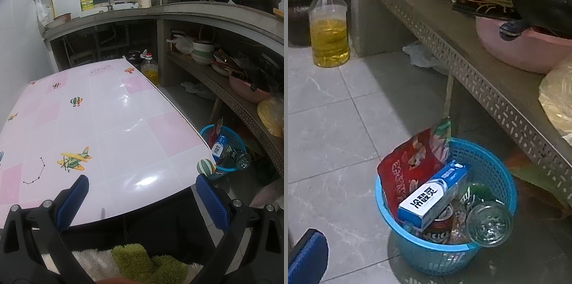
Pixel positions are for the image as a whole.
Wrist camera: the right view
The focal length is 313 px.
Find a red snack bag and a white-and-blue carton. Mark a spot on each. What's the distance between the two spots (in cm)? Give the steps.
Red snack bag: pixel (407, 165), depth: about 54.4 cm
White-and-blue carton: pixel (435, 197), depth: about 53.2 cm
Offset across the image: about 7.3 cm
Depth offset = 54.4 - 53.2 = 1.2 cm
Distance = sqrt(offset across the image^2 + depth offset^2) = sqrt(7.3^2 + 1.2^2) = 7.4 cm
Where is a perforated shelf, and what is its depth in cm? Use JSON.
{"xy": [506, 109], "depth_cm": 51.4}
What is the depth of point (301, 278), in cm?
8.3
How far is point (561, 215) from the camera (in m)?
0.789
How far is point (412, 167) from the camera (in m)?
0.555
